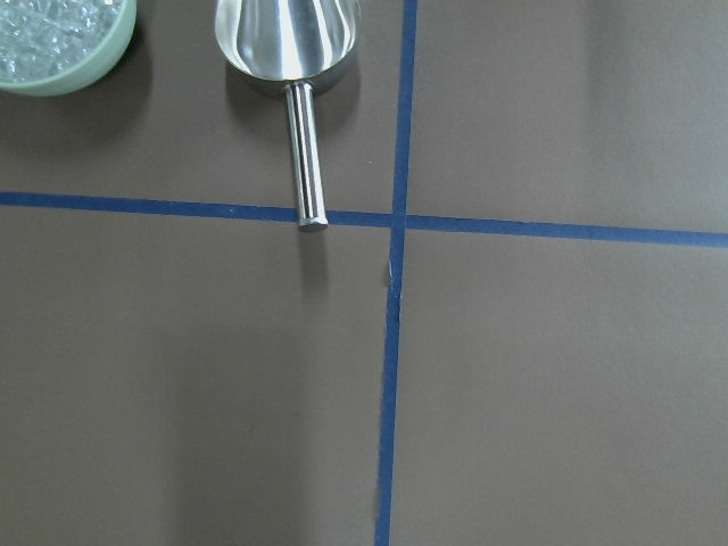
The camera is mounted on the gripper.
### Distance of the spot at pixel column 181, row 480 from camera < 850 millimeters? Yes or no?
yes

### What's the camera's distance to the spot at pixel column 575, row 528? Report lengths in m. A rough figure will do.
approximately 0.35 meters

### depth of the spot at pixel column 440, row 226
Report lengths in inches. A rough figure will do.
approximately 15 inches

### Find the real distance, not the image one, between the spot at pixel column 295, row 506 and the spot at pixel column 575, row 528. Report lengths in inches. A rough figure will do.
approximately 7 inches

